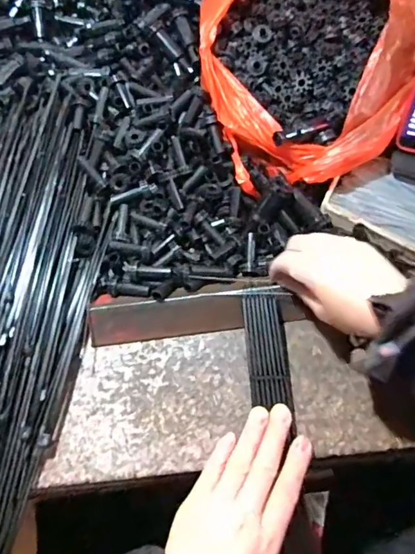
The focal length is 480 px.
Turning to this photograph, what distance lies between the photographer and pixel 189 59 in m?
0.500

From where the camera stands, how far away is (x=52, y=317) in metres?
0.423

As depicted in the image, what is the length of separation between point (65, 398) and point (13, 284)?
0.107 m

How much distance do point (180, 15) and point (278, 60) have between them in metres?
0.126

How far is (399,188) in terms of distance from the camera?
47.1 centimetres

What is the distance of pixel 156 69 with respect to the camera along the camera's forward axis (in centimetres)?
51.2

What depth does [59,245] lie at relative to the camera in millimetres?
440

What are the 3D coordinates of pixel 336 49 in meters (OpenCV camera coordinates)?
(0.130, -0.230, 0.463)

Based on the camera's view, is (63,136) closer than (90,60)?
Yes

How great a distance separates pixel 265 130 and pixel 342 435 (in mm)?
270

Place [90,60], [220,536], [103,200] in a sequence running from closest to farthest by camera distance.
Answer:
[220,536]
[103,200]
[90,60]

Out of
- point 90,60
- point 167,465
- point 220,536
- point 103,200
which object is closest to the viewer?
point 220,536

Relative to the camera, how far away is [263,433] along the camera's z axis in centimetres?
39.8

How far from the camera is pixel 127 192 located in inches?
17.98

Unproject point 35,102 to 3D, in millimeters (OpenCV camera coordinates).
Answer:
(-191, -194, 510)

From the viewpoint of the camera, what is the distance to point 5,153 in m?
0.458

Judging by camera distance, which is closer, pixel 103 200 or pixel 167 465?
pixel 167 465

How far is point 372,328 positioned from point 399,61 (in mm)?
258

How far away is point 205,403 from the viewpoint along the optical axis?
0.425 meters

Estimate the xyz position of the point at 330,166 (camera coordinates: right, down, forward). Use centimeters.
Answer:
(11.6, -10.5, 44.8)

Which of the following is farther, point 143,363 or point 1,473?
point 143,363

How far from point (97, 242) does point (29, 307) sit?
8.3 cm

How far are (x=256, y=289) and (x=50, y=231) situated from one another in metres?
0.195
